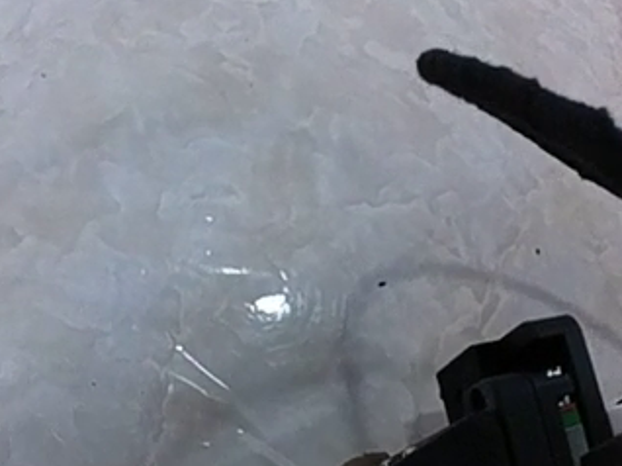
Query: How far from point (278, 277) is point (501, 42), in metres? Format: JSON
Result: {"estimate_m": 0.212}
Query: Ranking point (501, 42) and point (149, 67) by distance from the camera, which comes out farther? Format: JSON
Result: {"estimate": "point (501, 42)"}
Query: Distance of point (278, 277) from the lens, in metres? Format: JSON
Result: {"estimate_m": 0.243}
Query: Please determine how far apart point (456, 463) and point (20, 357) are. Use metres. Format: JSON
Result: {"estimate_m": 0.136}
